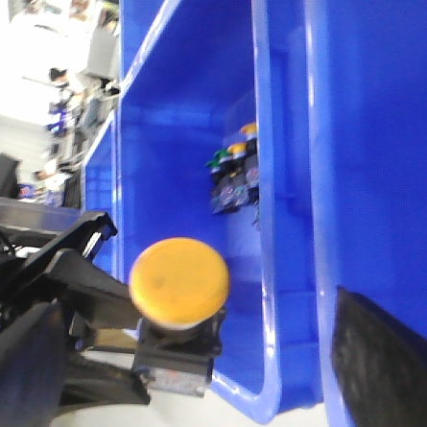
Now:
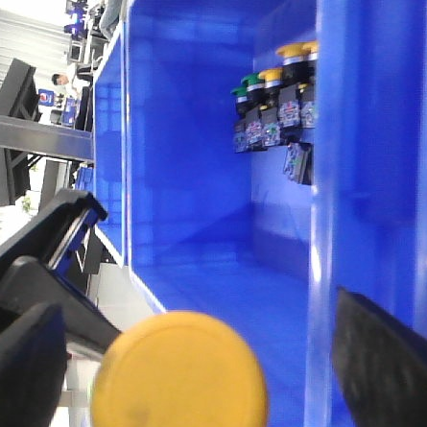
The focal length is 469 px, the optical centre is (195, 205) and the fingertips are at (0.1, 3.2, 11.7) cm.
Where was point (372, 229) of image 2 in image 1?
[300, 221]
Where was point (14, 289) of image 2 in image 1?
[60, 267]
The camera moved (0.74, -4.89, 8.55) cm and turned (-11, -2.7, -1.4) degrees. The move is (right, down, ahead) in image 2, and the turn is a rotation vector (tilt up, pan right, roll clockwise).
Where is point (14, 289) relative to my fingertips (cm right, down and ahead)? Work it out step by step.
Match in image 1: (60, 267)
Lens distortion: small
With the camera's turn undone = (60, 267) rotated by (11, 2.7, 1.4) degrees = (84, 173)
Disparity in y = 173 - 289 = -116 px
Pixels from centre = 173 - 205 = -32 px
Depth = (focal length · move down - pixels from centre · move ahead) / disparity = (469 · (-4.89) - (-32) · 8.55) / (-116) = (-2293.41 - (-273.6)) / (-116) = -2019.81 / (-116) = 17.4 cm
Right of the camera = (x - centre x) · depth / focal length = (14 - 195) · 17.4 / 469 = -6.7 cm
Down from the camera = (y - centre y) · depth / focal length = (289 - 205) · 17.4 / 469 = 3.1 cm
Offset = (right, down, depth) - fingertips = (-6.7, 3.1, 17.4) - (0.1, 3.2, 11.7) = (-6.8, -0.1, 5.7) cm
Would closing now pinch that exact spot? no
